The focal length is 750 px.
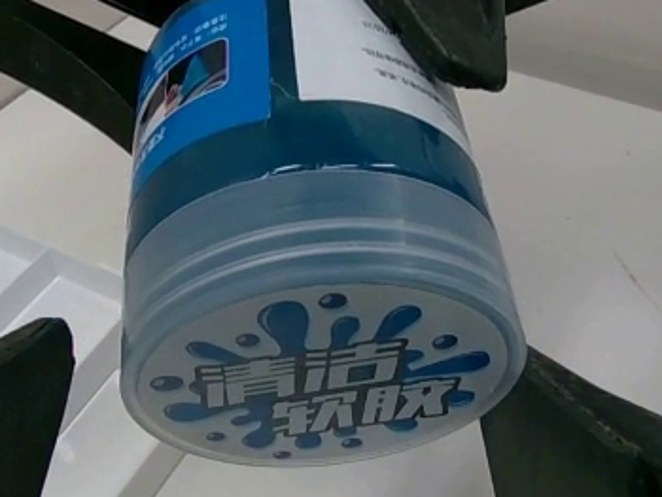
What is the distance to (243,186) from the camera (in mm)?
106

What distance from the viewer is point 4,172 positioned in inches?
27.37

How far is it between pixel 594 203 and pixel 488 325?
0.591 meters

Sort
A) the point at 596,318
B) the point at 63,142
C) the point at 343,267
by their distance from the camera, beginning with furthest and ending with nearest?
the point at 63,142 > the point at 596,318 > the point at 343,267

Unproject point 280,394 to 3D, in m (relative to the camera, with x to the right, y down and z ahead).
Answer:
(-0.008, 0.024, 0.119)

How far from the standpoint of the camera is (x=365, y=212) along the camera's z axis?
0.102 metres

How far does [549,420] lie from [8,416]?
0.277 feet

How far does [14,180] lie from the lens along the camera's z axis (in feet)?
2.252

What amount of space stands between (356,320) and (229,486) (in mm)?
407

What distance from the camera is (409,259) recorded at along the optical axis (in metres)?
0.100

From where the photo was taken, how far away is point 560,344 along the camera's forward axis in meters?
0.555

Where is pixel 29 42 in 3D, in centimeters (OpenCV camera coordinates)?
(-8.1, -5.5, 19.5)

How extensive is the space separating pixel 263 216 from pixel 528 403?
5.2 cm

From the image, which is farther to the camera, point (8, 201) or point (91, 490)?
point (8, 201)

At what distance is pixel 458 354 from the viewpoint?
0.377ft

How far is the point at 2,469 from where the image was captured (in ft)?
0.379

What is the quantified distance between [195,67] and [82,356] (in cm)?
46.3

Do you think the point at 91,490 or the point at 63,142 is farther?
the point at 63,142

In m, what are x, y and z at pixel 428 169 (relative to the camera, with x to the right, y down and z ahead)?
(0.014, -0.012, 0.111)

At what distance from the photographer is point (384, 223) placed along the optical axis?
10.2cm

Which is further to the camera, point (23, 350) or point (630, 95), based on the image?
point (630, 95)

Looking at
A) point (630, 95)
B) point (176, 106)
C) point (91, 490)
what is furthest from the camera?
point (630, 95)

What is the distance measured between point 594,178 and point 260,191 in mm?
630
